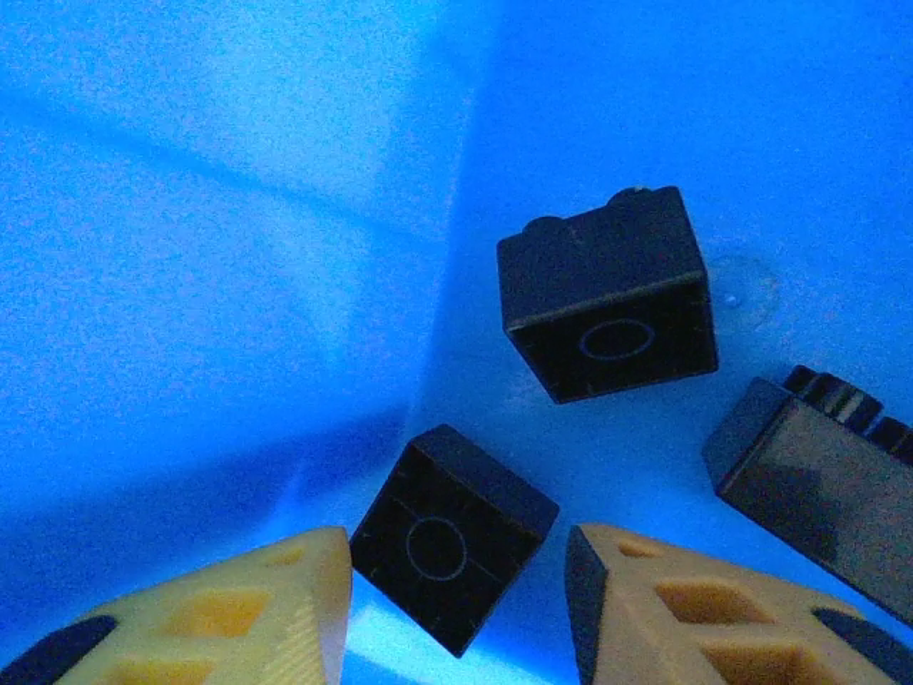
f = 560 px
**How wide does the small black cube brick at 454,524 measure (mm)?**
31 mm

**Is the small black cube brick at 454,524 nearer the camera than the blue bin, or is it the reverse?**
the blue bin

